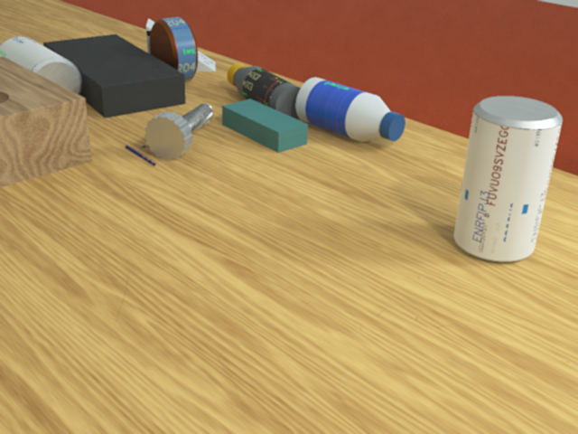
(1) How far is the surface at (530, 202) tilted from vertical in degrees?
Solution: 0°
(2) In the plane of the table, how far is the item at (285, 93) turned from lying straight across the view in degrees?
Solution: 58°
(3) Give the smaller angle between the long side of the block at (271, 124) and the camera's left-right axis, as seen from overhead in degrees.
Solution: 50°
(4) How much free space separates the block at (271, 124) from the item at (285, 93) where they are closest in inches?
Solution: 0.3in
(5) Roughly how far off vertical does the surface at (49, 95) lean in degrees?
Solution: 90°
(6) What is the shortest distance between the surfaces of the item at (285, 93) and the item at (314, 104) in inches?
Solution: 0.3in
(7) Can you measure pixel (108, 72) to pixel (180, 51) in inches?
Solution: 3.9in
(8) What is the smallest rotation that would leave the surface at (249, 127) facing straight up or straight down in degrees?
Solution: 90°
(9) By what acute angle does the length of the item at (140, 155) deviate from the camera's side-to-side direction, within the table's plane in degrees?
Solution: 50°
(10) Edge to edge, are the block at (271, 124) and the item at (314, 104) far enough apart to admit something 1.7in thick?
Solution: no
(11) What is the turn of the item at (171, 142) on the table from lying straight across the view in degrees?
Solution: 68°
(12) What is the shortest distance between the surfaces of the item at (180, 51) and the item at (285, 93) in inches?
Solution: 1.7in
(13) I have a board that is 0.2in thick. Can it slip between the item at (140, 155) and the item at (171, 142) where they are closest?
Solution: yes
